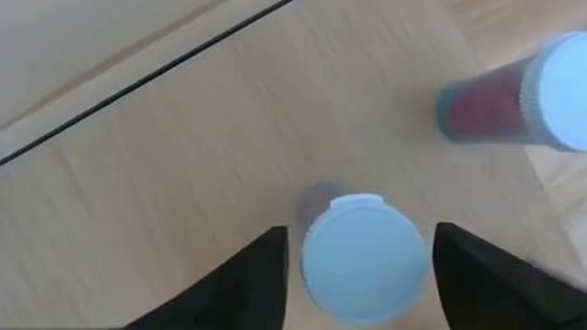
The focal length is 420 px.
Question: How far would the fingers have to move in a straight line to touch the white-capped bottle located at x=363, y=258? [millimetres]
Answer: 19 millimetres

